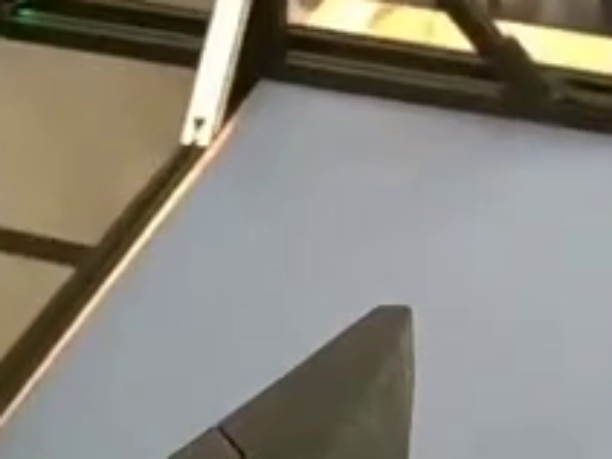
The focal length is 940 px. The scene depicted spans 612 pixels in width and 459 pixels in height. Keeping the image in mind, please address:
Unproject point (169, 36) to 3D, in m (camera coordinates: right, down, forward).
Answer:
(-0.108, -0.161, 0.816)

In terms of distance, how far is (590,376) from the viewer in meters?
0.507

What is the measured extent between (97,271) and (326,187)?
16.0cm

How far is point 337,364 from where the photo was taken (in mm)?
88

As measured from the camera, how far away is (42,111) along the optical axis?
246.0 cm

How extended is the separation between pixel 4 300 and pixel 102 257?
53.16 inches

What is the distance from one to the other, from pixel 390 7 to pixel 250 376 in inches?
19.00

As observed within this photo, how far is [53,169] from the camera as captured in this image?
7.397 feet

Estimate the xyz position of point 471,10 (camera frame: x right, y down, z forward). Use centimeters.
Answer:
(12.7, -16.9, 71.0)

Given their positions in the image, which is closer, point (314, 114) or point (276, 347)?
point (276, 347)

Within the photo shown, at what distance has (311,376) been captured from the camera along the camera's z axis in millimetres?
85

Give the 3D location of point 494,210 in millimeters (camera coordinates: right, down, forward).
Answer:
(130, -13, 638)

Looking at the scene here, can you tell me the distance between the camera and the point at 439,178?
669mm

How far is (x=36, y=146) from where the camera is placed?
2.335 meters

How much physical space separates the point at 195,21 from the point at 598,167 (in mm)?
371

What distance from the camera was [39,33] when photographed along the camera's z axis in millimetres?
842

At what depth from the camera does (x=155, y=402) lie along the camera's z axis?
0.507 meters

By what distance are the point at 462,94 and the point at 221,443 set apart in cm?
69.5

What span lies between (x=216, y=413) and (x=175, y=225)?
16.7 cm

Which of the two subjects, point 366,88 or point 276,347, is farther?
point 366,88
